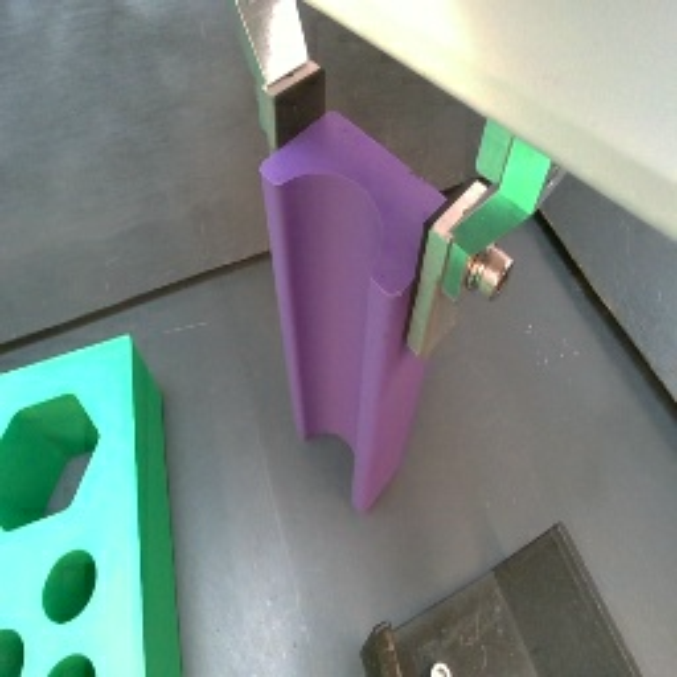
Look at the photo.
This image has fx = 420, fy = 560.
[request] Please tell me the depth of the surface at (289, 25) as seen from the camera.
[reply] Close to 13.5 cm.
[request] Tell me if the surface at (363, 85) is beyond 20 cm from the camera. (yes/no)
[reply] Yes
[request] How far from the surface at (522, 281) is the surface at (638, 387)?
[reply] Around 9.1 cm.
[request] Tell me the distance from the viewpoint to the surface at (522, 281).
[reply] Roughly 30.9 cm from the viewpoint.
[request] Need to know if the surface at (289, 255) is further from the camera than the surface at (638, 387). (yes/no)
[reply] No
[request] From this vantage point, how far off is the surface at (453, 329)?
[reply] The camera is 29.1 cm from the surface at (453, 329).
[request] Say how far the surface at (289, 255) is from the surface at (453, 329).
[reply] About 16.7 cm apart.
